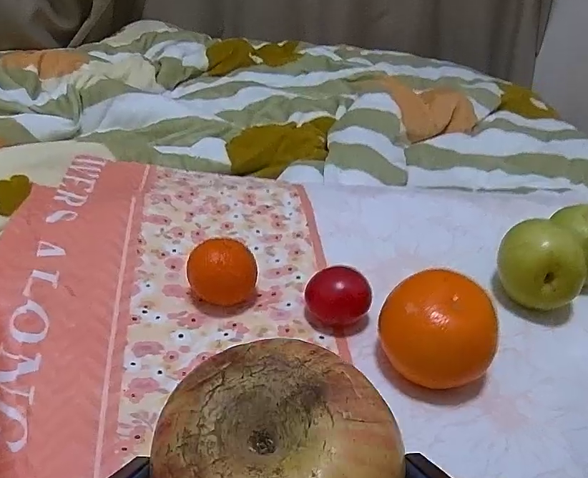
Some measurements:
**Question:** Find which of the point at <538, 21> and the point at <70, 219> lies farther from the camera.
**Answer:** point at <538, 21>

**Question:** Of the two, the point at <495, 295> and the point at <337, 178>, which is closest to the camera?
**Answer:** point at <495, 295>

**Question:** Where along the depth axis is the point at <242, 70>, counting from the camera? I need it in centimeters. Roughly is fine. Digits only.
**Answer:** 110

